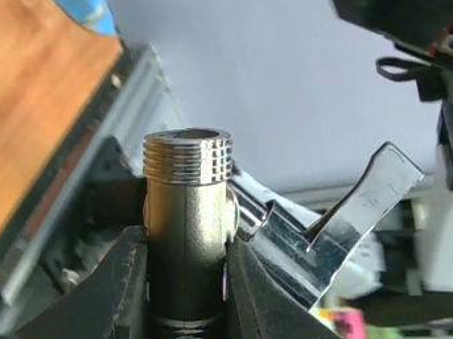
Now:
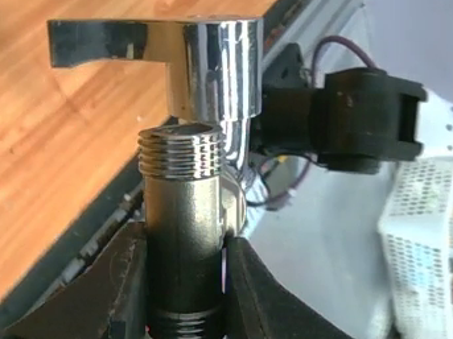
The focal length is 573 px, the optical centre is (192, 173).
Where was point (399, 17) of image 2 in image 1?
[202, 97]
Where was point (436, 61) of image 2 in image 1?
[241, 131]
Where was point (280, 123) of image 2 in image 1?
[111, 213]
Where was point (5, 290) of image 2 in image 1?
out of view
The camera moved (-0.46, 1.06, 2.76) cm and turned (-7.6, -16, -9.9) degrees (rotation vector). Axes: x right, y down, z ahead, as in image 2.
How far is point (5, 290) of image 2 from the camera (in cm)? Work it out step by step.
Match in image 1: out of view, so can't triangulate
Depth by eye ≈ 34.4 cm
